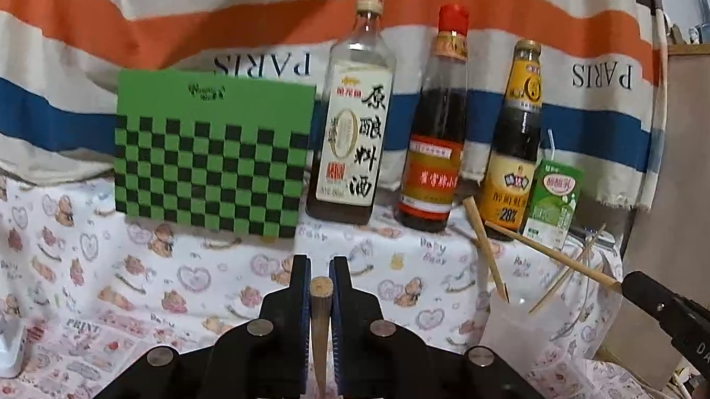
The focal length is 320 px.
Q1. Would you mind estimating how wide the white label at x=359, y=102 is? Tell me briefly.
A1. 5.6 centimetres wide.

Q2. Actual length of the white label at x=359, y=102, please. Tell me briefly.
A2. Around 14.0 centimetres, longest side.

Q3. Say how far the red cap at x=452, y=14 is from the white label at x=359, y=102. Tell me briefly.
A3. My estimate is 15.3 centimetres.

